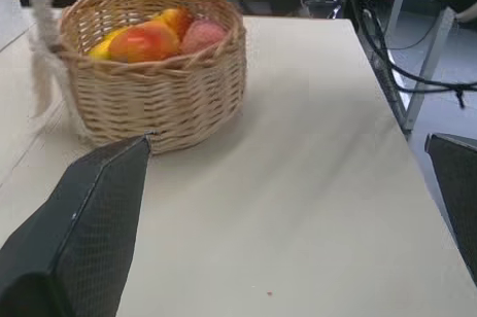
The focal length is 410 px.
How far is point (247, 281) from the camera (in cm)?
29.1
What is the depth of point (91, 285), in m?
0.065
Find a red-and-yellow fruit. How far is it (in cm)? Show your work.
Position in the image: (150, 40)
Endpoints: (110, 45), (176, 38)
Apparent span = √((176 − 110)² + (45 − 38)²) = 66 px
Physical span ≈ 6.3 cm
Depth = focal length × physical span ÷ apparent span = 410 × 6.3 ÷ 66 = 39.1 cm
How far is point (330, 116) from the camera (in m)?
0.465
